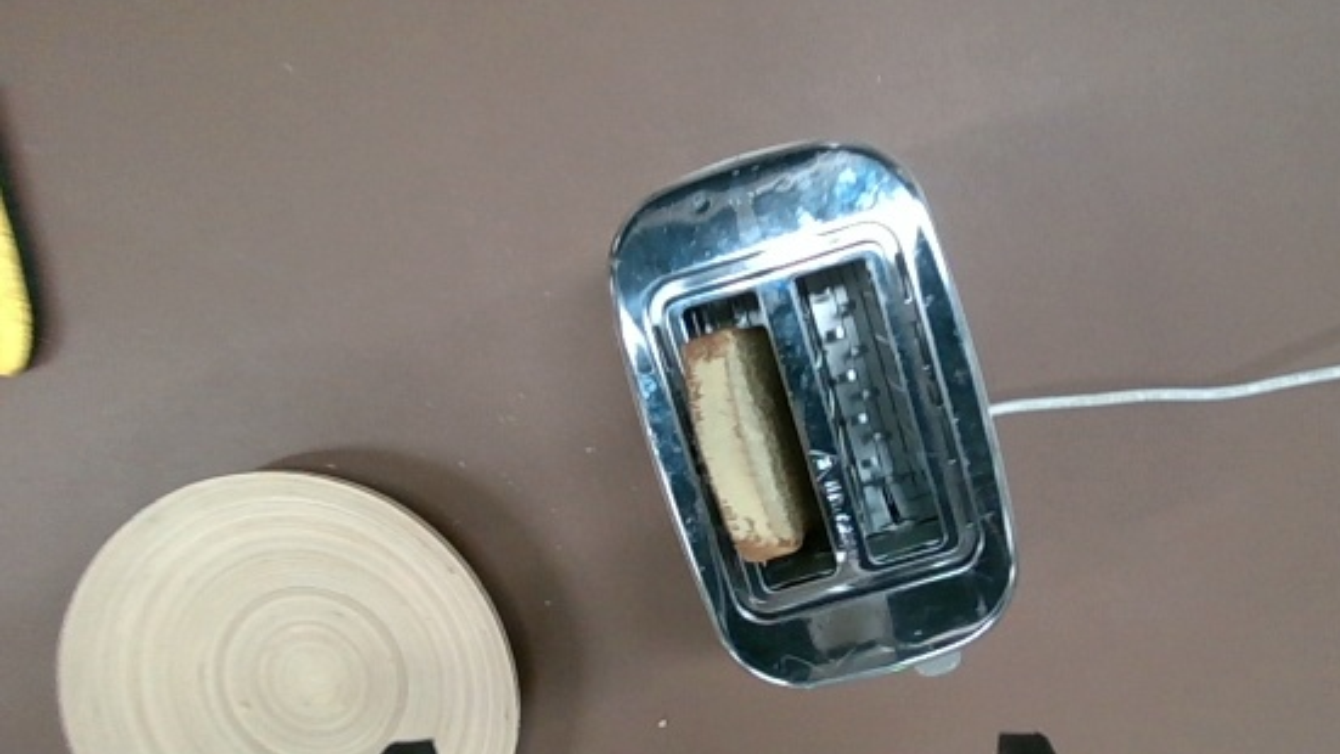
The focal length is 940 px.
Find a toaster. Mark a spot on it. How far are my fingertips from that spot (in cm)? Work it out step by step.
Where the fingertips would meet: at (722, 753), depth ≈ 16.4 cm
Toaster: at (954, 468), depth ≈ 43.9 cm
Forward = object depth − fingertip depth = 43.9 − 16.4 = 27.5 cm
Right of the fingertips ≈ 9.0 cm
Down from the fingertips ≈ -3.3 cm
Total distance = √(forward² + right² + down²) = √(27.5² + 9.0² + (-3.3)²) = 29.1 cm
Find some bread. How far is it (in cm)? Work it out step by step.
Pixel: (742, 443)
Edge pixels: (713, 328), (780, 557)
Span in pixels = √((780 − 713)² + (557 − 328)²) = 239 px
True span ≈ 10.5 cm
Depth = focal length × true span / span in pixels = 940 × 10.5 / 239 = 41.3 cm
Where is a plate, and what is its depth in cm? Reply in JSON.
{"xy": [280, 674], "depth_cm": 62.6}
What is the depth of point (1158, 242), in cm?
58.7
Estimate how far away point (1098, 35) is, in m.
0.570
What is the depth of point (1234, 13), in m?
0.565
